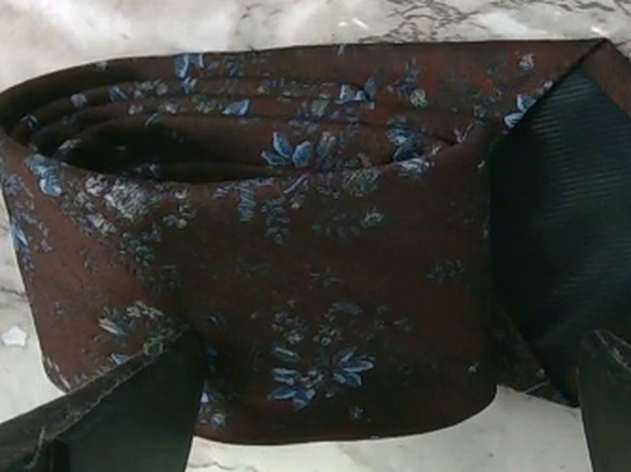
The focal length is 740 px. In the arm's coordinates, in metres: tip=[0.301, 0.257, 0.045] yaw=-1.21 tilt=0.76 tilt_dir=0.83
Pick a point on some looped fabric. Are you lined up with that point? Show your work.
Looped fabric: pixel (276, 202)
Spot straight below the gripper: (394, 347)
Gap right in the image ≈ -0.011 m
Gap up in the image ≈ 0.032 m
Image right, in the arm's axes = (cos(yaw), sin(yaw)) = (cos(-1.21), sin(-1.21)) = (0.353, -0.936)
Image up, in the arm's axes = (-sin(yaw), cos(yaw)) = (0.936, 0.353)
Move = gap right · image right + gap up · image up = -0.011 · (0.353, -0.936) + 0.032 · (0.936, 0.353) = (0.026, 0.022) m
New position = tip + move = (0.301, 0.257) + (0.026, 0.022) = (0.327, 0.279) m
Length of the move = √(0.026² + 0.022²) = 0.034 m
Lined up (within 0.02 m)? 0.034 ≥ 0.02, so no
